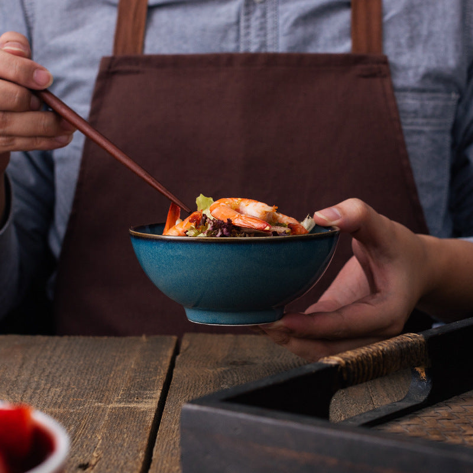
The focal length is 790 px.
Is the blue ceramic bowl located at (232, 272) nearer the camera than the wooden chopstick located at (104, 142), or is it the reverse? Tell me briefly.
Looks like the blue ceramic bowl.
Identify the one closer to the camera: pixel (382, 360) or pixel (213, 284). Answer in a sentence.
Pixel (382, 360) is nearer.
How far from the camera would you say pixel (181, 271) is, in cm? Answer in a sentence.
Pixel (181, 271) sits about 46.2 cm away.
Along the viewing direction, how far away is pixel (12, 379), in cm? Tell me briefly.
Depth: 50.6 cm.
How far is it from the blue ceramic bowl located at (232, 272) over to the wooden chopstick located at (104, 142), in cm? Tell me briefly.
14.2 cm
